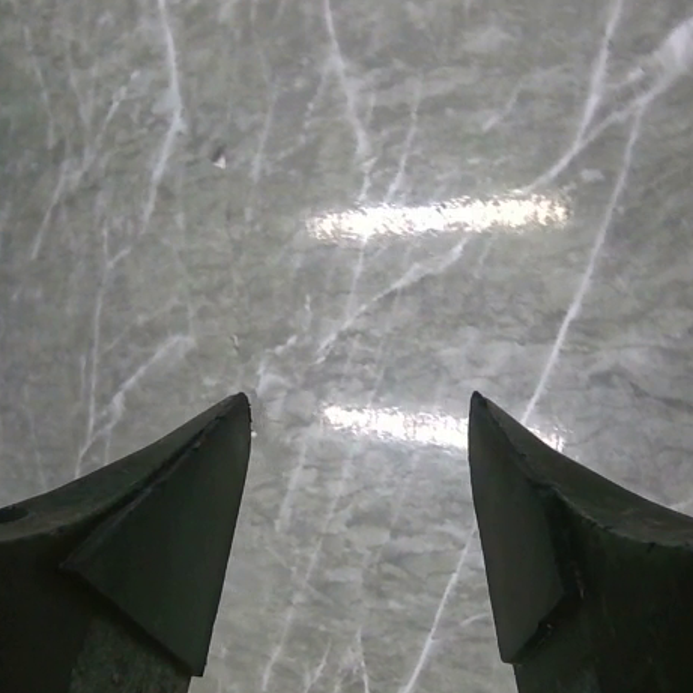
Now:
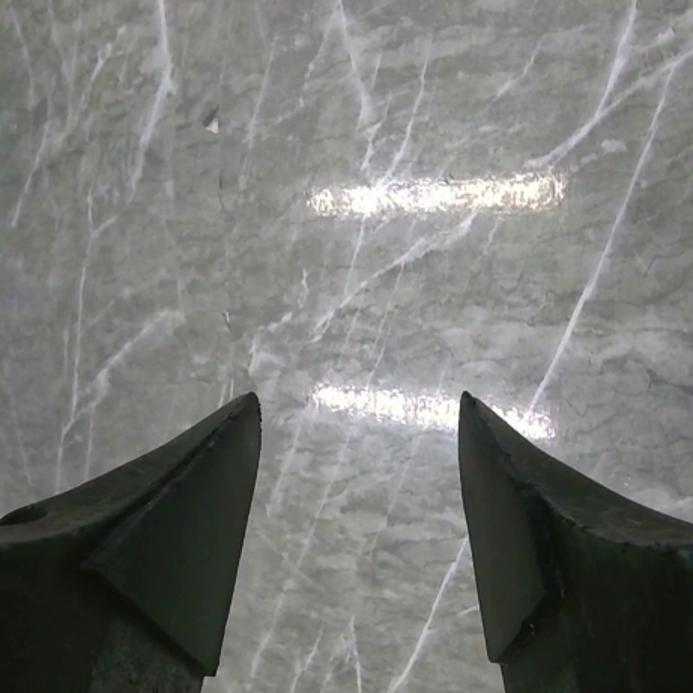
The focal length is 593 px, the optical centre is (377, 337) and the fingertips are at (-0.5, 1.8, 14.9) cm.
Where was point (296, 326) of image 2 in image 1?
[301, 348]
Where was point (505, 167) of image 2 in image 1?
[493, 196]
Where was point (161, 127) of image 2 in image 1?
[172, 163]
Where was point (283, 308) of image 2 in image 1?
[288, 332]
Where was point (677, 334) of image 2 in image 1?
[657, 350]
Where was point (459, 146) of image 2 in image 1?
[449, 177]
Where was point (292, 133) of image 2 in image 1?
[294, 167]
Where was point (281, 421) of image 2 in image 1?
[288, 440]
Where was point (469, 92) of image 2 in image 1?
[458, 127]
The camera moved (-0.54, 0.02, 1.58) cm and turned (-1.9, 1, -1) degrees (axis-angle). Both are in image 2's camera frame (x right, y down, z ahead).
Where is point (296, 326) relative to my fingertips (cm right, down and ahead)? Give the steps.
Same point in image 1: (301, 348)
Lens distortion: small
With the camera's turn undone = (301, 348) rotated by (1.9, -1, 1) degrees = (290, 327)
Shift in x = 290 - 296 = -6 px, too small to triangulate
Estimated depth: about 30.9 cm
Right of the camera = (x - centre x) * depth / focal length = (296 - 377) * 30.9 / 593 = -4.2 cm
Down from the camera = (y - centre y) * depth / focal length = (326 - 337) * 30.9 / 593 = -0.6 cm
From the fingertips = (right, down, depth) - fingertips = (-4.2, -0.6, 30.9) - (-0.5, 1.8, 14.9) = (-3.7, -2.4, 16.0) cm
Is that point where the fingertips would close? no
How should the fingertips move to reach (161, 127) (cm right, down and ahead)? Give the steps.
Same point in image 1: (172, 163)
Lens distortion: small
With the camera's turn undone = (172, 163) rotated by (1.9, -1, 1) degrees = (161, 137)
Shift in y = 137 - 127 = 10 px
Pixels from centre = 137 - 337 = -200 px
Depth = (focal length * move down - pixels from centre * move ahead) / shift = (593 * 0.02 - (-200) * 1.58) / 10 = (11.86 - (-316)) / 10 = 327.86 / 10 = 32.8 cm
Right of the camera = (x - centre x) * depth / focal length = (161 - 377) * 32.8 / 593 = -11.9 cm
Down from the camera = (y - centre y) * depth / focal length = (127 - 337) * 32.8 / 593 = -11.6 cm
From the fingertips = (right, down, depth) - fingertips = (-11.9, -11.6, 32.8) - (-0.5, 1.8, 14.9) = (-11.4, -13.4, 17.9) cm
Is that point where the fingertips would close? no
